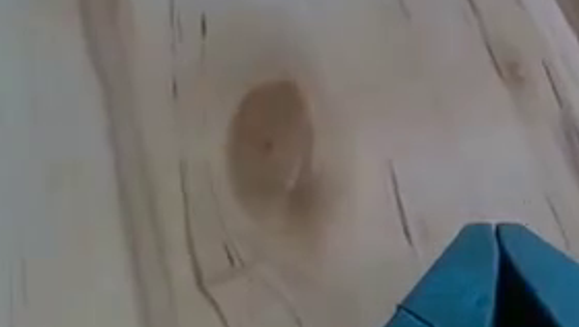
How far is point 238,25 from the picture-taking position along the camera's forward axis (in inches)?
5.91

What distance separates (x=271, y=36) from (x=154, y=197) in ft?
0.14

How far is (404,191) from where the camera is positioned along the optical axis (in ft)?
0.41

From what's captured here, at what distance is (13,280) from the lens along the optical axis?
0.14 meters

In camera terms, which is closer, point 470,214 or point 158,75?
point 470,214

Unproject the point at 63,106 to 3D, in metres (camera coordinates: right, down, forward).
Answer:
(-0.045, -0.012, 0.151)

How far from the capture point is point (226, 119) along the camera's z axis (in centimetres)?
14.0

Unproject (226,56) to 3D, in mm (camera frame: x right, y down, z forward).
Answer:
(-12, -23, 147)

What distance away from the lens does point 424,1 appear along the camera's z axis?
142 mm

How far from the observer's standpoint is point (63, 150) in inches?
5.74

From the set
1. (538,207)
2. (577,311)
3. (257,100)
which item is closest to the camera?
(577,311)

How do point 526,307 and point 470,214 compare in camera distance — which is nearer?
point 526,307

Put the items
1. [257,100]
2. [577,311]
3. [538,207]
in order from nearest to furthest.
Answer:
1. [577,311]
2. [538,207]
3. [257,100]

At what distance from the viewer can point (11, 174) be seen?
0.478ft

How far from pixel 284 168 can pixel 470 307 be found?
0.212 ft

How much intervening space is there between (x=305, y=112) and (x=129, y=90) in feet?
0.12

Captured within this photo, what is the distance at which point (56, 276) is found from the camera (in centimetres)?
13.3

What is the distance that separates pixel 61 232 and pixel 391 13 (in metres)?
0.08

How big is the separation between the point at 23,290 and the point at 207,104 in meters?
0.05

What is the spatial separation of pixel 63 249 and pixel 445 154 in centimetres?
7.2

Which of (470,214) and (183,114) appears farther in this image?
(183,114)

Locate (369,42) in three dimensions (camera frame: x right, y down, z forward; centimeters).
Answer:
(1.7, -2.5, 14.1)

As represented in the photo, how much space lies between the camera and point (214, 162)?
0.14 m
